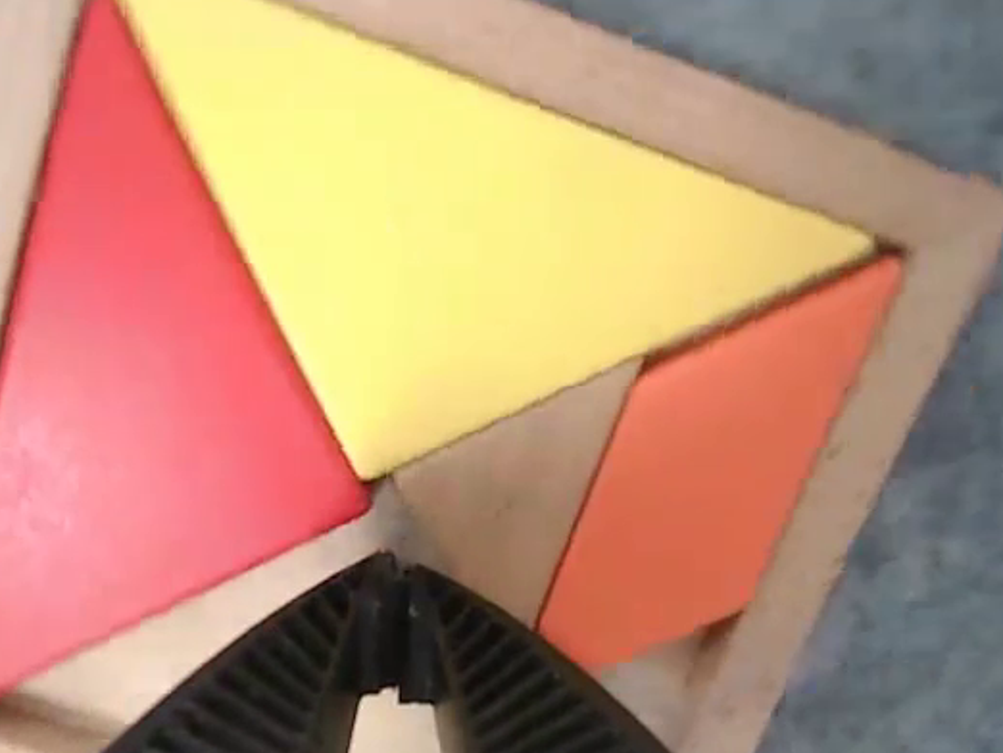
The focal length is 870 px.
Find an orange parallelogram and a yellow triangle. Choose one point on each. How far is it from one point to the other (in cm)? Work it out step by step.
Orange parallelogram: at (717, 469), depth ≈ 11.2 cm
Yellow triangle: at (448, 256), depth ≈ 10.7 cm
Difference in the image plane ≈ 4.4 cm
Depth difference = 11.2 - 10.7 = 0.5 cm
Total distance = √(difference in the image plane² + depth difference²) = √(4.4² + 0.5²) = 4.4 cm
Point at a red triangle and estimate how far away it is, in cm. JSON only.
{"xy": [123, 429], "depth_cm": 11.2}
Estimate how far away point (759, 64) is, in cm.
11.0
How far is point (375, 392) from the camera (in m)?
0.11
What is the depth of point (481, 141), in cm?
10.4
